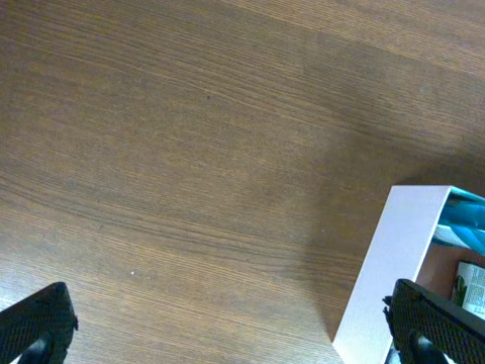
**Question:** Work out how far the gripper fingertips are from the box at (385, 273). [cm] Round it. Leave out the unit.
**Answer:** 27

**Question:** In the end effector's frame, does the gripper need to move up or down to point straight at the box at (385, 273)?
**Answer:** down

